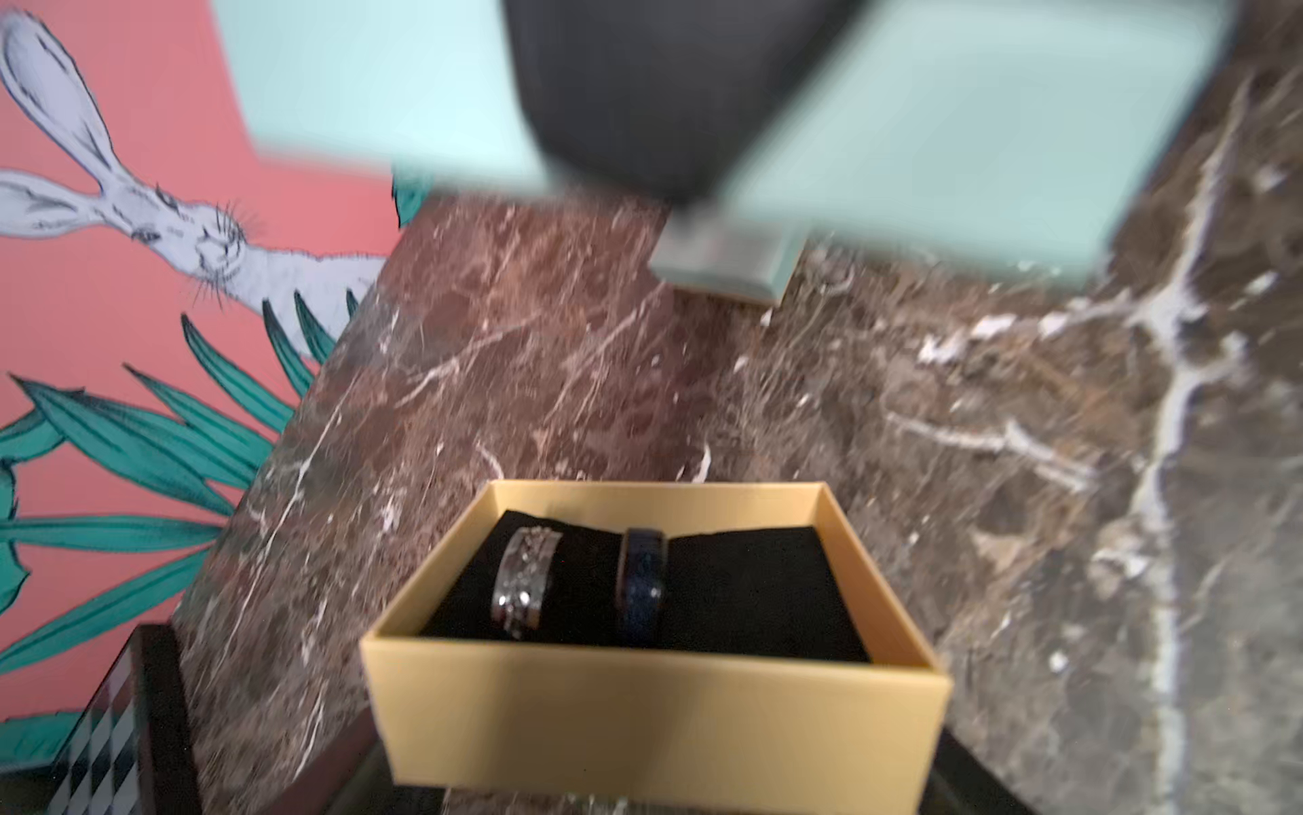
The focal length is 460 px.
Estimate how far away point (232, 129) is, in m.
0.427
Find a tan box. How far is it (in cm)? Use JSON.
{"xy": [835, 714], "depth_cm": 5.4}
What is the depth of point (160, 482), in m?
0.470
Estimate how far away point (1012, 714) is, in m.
0.157
